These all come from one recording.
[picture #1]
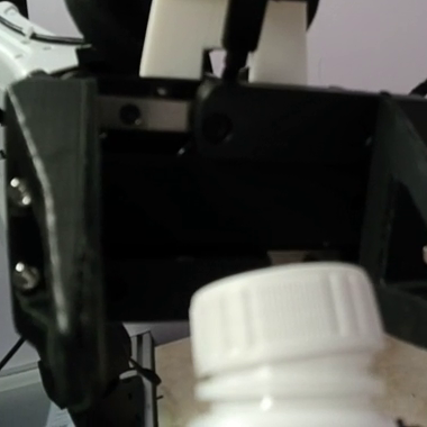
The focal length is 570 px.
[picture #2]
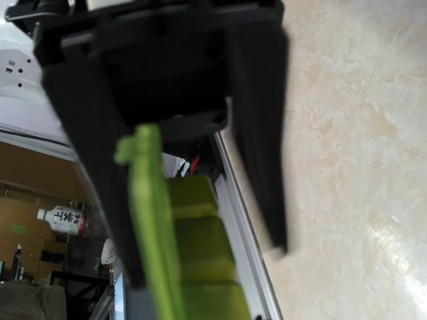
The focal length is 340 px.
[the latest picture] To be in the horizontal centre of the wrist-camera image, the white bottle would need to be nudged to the right.
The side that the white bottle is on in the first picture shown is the right.
